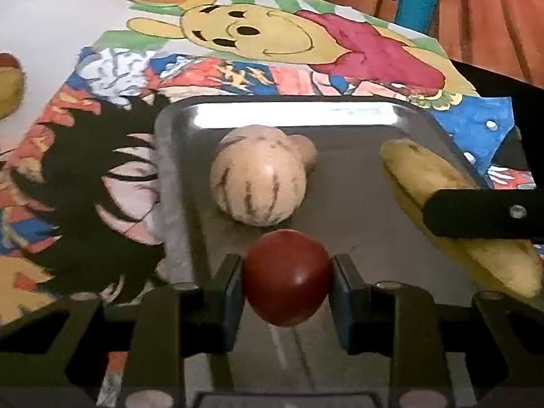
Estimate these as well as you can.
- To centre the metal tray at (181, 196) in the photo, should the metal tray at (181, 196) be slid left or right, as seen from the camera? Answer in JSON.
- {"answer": "right"}
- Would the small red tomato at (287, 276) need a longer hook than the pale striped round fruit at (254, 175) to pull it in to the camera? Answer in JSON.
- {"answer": "no"}
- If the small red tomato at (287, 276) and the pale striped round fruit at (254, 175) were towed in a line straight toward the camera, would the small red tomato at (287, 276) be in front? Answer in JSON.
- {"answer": "yes"}
